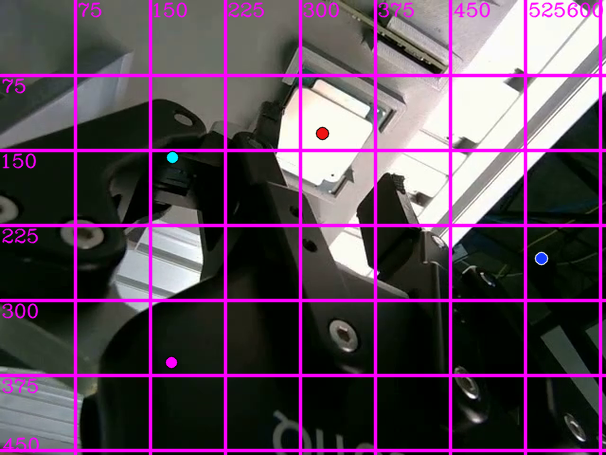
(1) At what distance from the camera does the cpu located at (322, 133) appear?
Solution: 18.1 centimeters
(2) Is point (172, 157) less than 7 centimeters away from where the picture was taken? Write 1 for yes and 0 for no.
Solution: 0
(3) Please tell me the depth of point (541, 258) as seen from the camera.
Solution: 131.9 centimeters
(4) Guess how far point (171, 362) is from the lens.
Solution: 5.7 centimeters
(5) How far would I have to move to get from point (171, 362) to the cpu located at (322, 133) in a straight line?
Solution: 14.3 centimeters
